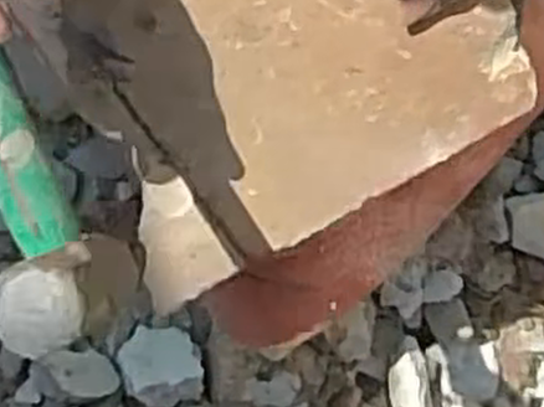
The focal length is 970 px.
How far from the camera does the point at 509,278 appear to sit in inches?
35.78

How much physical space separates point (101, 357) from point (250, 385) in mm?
126

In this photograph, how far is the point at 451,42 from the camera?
50.6cm

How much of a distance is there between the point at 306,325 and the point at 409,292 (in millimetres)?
165

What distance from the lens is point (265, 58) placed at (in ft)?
1.705

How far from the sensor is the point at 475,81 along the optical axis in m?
0.515

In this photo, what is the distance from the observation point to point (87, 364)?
0.828 metres

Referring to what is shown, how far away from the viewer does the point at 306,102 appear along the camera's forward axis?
0.529 m

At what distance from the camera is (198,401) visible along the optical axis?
2.699ft

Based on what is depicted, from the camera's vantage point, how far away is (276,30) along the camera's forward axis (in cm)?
51.3

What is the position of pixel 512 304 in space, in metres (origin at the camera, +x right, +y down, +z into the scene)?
(0.233, 0.097, 0.944)

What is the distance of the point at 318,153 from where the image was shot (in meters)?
0.541

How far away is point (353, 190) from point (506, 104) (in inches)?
3.84

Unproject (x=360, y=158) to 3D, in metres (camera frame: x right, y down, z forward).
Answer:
(0.050, -0.025, 0.540)

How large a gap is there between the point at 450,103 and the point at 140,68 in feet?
0.554

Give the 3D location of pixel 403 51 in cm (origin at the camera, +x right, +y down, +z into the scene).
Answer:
(7.0, -8.1, 51.0)
